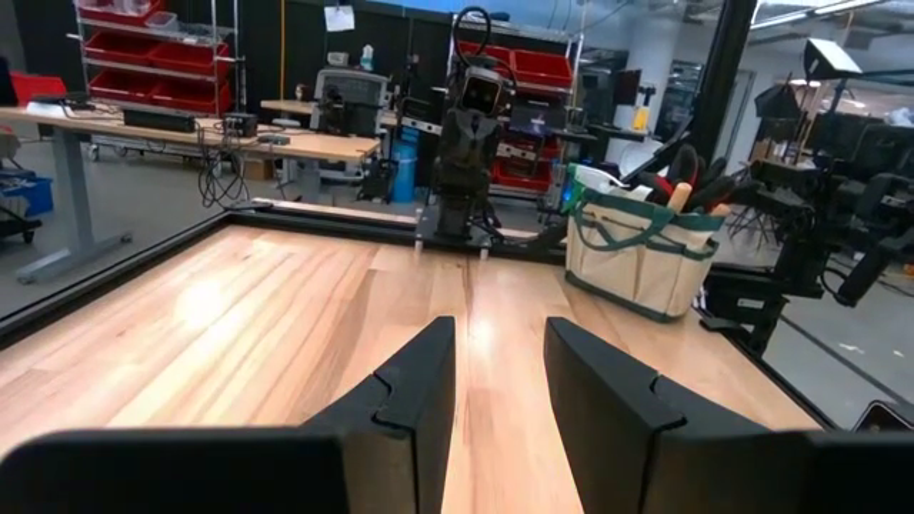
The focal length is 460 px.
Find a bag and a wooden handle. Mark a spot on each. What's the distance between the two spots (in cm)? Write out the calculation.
Bag: pixel (643, 249), depth ≈ 58.2 cm
Wooden handle: pixel (683, 190), depth ≈ 54.7 cm
Offset across the image ≈ 7.7 cm
Depth offset = 58.2 - 54.7 = 3.5 cm
Total distance = sqrt(offset across the image^2 + depth offset^2) = sqrt(7.7^2 + 3.5^2) = 8.5 cm
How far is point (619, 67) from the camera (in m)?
4.66
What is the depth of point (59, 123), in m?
1.88
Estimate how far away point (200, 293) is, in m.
0.51
